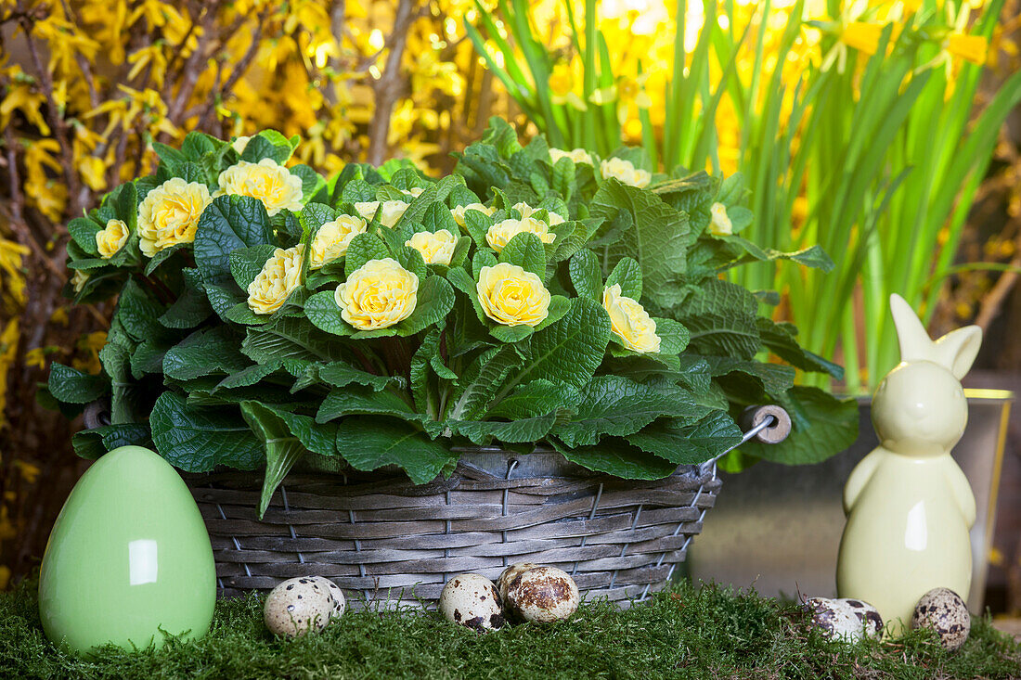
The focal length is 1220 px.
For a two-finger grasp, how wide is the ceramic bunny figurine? 5.3 centimetres
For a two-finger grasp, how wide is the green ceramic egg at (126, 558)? 6.5 centimetres
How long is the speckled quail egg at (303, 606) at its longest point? 3.2 centimetres
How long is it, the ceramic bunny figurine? 14.8 centimetres
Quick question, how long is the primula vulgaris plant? 32.2 centimetres
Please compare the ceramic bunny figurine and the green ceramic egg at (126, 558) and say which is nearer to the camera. the green ceramic egg
